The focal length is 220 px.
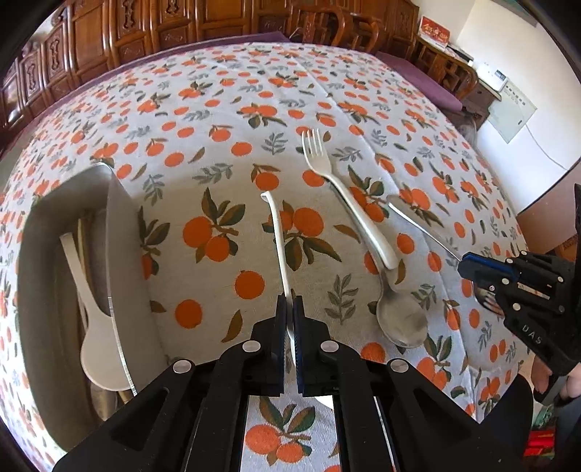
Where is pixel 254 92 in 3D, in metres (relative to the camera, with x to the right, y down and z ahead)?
(-0.051, -0.220, 0.259)

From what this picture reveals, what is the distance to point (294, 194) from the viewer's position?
193mm

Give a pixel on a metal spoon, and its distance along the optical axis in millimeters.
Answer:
[399,320], 147 millimeters

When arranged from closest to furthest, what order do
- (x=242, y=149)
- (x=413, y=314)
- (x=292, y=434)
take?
(x=292, y=434), (x=413, y=314), (x=242, y=149)

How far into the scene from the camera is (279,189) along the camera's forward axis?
7.60 inches

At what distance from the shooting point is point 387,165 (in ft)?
0.749

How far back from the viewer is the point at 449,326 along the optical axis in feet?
0.530

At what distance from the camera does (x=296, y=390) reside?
0.131 metres

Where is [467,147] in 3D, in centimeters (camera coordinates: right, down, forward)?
(35.3, -19.9, 30.8)

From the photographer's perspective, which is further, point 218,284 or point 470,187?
point 470,187

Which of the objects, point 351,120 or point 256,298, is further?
point 351,120

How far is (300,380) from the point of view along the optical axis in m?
0.069

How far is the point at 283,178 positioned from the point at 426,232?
15.3 cm

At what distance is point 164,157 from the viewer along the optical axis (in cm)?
19.4

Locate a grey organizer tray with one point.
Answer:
(120, 217)

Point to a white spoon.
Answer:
[94,326]

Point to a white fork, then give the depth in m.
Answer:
(345, 196), 0.194 m

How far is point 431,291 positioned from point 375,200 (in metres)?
0.102

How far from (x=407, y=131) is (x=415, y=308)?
267 mm

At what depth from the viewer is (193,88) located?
0.256 meters

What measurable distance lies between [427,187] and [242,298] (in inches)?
9.38
